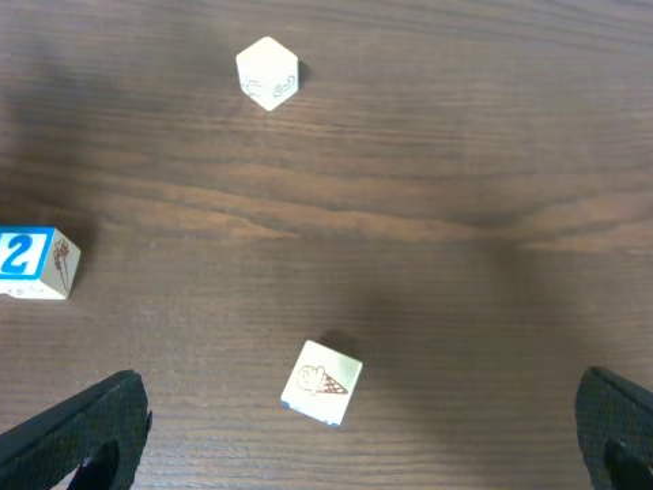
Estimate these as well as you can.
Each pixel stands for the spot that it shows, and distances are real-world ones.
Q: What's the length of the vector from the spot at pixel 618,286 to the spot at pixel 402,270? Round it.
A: Approximately 0.14 meters.
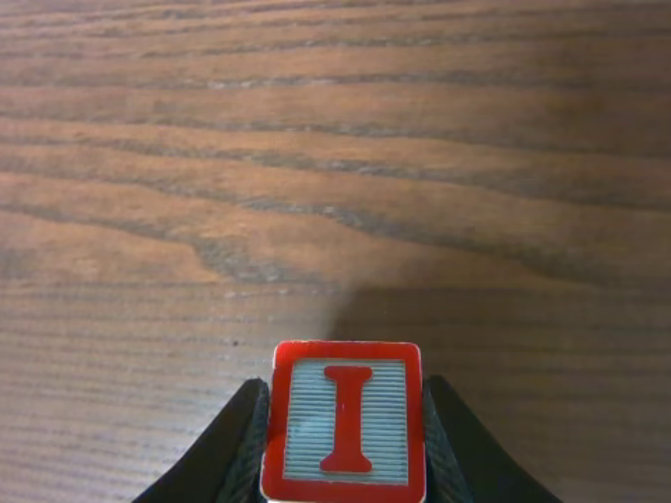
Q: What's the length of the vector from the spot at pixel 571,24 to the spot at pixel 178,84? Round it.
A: Approximately 0.12 meters.
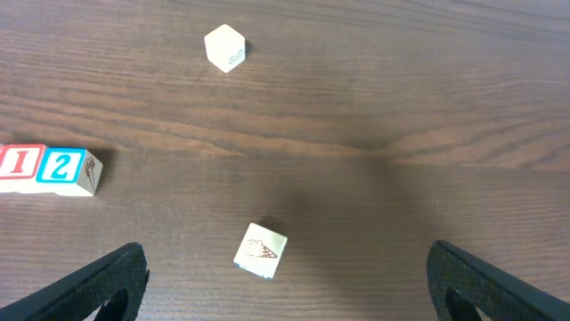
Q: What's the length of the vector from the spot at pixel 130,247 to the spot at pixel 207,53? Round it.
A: Approximately 0.27 meters.
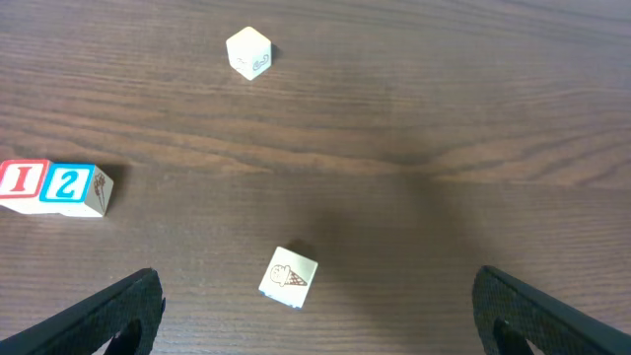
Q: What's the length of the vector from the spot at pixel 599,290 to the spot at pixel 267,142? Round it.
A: Approximately 0.30 meters.
